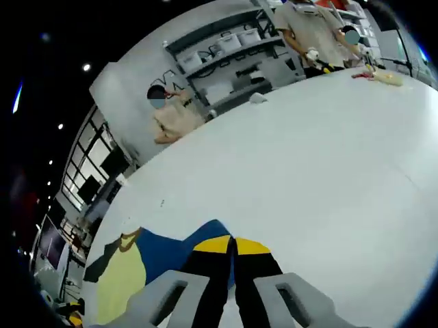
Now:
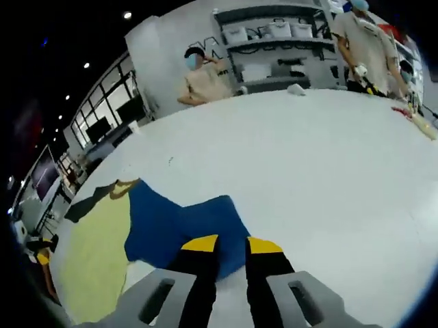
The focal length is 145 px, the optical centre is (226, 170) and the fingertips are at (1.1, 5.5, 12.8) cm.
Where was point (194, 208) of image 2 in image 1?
[191, 238]
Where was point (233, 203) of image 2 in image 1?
[222, 223]
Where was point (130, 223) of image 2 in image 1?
[145, 270]
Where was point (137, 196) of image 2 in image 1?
[144, 243]
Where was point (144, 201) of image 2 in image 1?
[151, 246]
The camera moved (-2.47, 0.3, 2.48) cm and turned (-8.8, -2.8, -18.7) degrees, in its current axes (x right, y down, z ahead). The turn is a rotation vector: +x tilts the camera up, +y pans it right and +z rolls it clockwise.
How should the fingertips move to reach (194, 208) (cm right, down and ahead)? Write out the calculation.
Same point in image 1: (191, 238)
Lens distortion: small
With the camera's turn undone = (191, 238) rotated by (8.8, 2.8, 18.7) degrees = (185, 200)
Disparity in x = 185 − 194 = -9 px, too small to triangulate
Depth by eye ≈ 21.4 cm
Right of the camera ≈ -4.9 cm
Down from the camera ≈ 5.9 cm
Offset = (right, down, depth) − fingertips = (-4.9, 5.9, 21.4) − (1.1, 5.5, 12.8) = (-6.0, 0.4, 8.6) cm
Between the fingers? no
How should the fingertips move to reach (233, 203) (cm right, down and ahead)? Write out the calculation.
Same point in image 1: (222, 223)
Lens distortion: too large to triangulate
Depth by eye ≈ 21.1 cm
Right of the camera = (x − centre x) × depth / focal length = (233 − 226) × 21.1 / 145 = 1.0 cm
Down from the camera = (y − centre y) × depth / focal length = (203 − 170) × 21.1 / 145 = 4.8 cm
Offset = (right, down, depth) − fingertips = (1.0, 4.8, 21.1) − (1.1, 5.5, 12.8) = (-0.1, -0.7, 8.3) cm
Between the fingers? no
